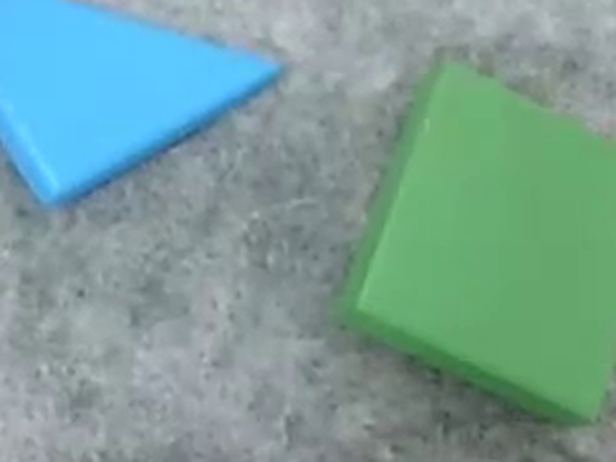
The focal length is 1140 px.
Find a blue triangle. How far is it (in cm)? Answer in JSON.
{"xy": [84, 89], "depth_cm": 13.6}
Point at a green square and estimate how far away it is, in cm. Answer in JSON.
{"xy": [516, 223], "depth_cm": 14.3}
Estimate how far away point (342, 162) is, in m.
0.150
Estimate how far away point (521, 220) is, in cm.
14.3
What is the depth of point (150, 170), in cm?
14.5
